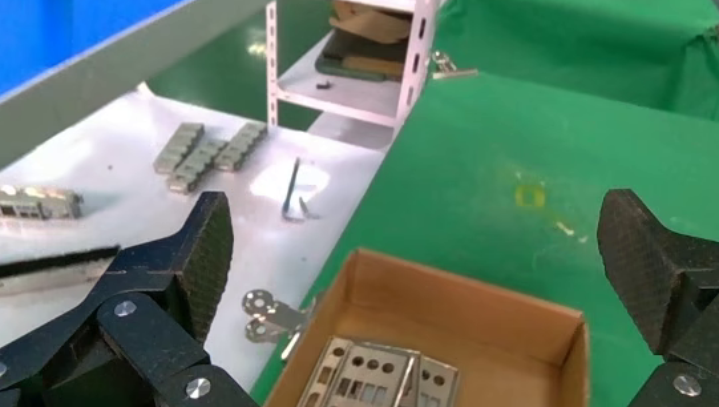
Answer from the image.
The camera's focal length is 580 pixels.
Point (647, 88) is further than point (330, 192) by how much?
A. 69 cm
B. 47 cm
-> B
Could you tell me how far apart point (330, 192) and point (520, 112) really are?
A. 28 cm
B. 52 cm
C. 15 cm
-> A
Can you tell how far point (582, 59) is from the camera?
A. 126 cm
B. 66 cm
C. 453 cm
D. 239 cm
-> A
Please determine how far apart point (108, 401) and point (639, 89) are.
A. 266 cm
B. 136 cm
C. 36 cm
D. 70 cm
-> B
How far from the camera would you say point (520, 112) is?
A. 28 cm
B. 77 cm
C. 47 cm
D. 17 cm
-> B
Give me the range from the camera to point (639, 89).
A. 207 cm
B. 126 cm
-> B
